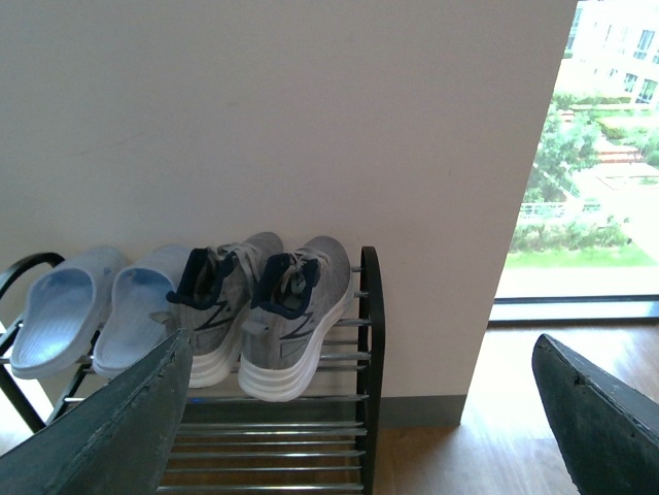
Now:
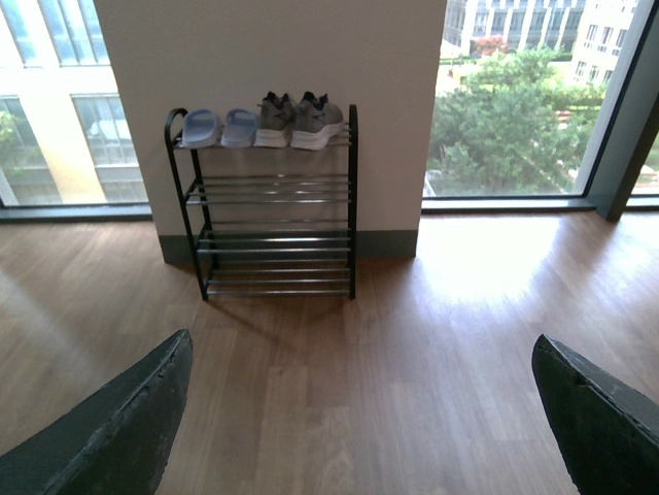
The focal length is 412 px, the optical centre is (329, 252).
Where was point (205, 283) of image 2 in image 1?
hidden
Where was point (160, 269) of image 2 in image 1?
hidden
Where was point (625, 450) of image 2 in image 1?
on the gripper
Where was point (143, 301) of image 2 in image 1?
hidden
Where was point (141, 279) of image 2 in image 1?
hidden
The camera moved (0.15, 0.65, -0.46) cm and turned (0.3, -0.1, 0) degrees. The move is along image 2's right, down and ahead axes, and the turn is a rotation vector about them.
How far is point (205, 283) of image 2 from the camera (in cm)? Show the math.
In image 1: hidden, so can't triangulate
Depth by eye ≈ 133.0 cm
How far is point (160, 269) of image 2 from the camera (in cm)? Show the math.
In image 1: hidden, so can't triangulate
Depth by eye ≈ 143.1 cm
